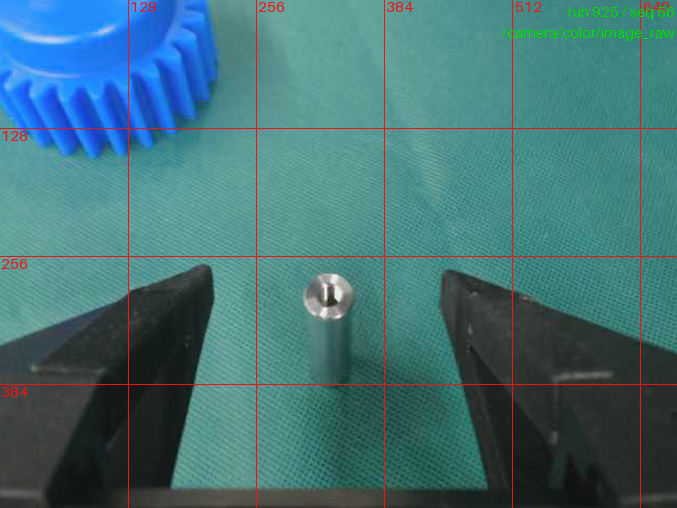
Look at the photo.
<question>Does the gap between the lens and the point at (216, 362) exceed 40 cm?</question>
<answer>Nope.</answer>
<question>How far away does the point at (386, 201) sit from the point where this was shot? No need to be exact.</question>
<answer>Approximately 23 cm.</answer>
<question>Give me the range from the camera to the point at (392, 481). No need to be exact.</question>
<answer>Approximately 19 cm.</answer>
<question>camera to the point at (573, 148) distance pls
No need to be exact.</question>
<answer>Approximately 24 cm.</answer>
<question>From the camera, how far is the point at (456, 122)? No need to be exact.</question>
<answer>Approximately 25 cm.</answer>
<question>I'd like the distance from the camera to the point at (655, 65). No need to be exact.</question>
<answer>Approximately 26 cm.</answer>
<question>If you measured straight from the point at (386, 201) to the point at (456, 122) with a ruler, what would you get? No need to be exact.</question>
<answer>Approximately 4 cm.</answer>
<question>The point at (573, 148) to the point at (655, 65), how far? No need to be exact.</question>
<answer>Approximately 5 cm.</answer>
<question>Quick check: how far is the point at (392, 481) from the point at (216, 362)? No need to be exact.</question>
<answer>Approximately 6 cm.</answer>
